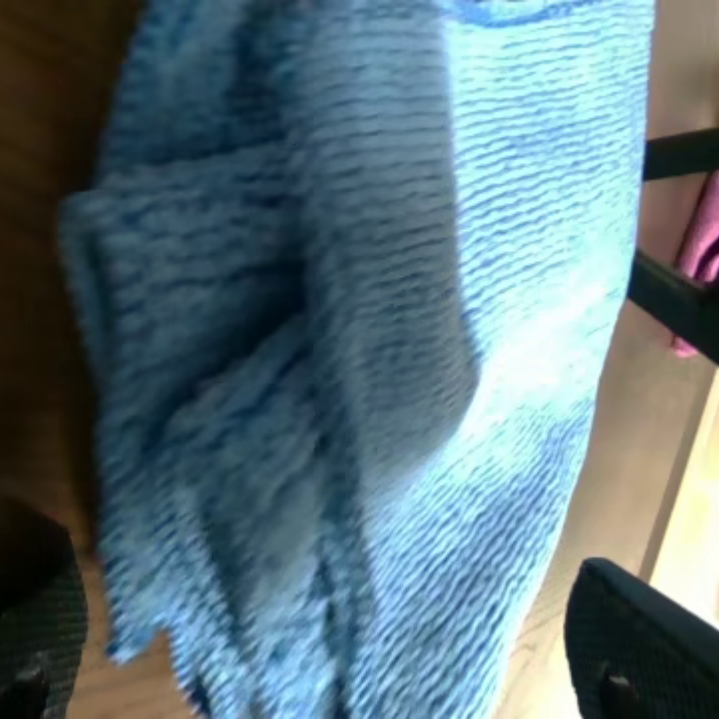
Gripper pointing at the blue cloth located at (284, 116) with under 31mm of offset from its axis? no
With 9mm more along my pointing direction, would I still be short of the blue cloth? yes
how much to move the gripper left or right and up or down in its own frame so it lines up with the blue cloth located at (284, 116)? 3mm to the left; 64mm up
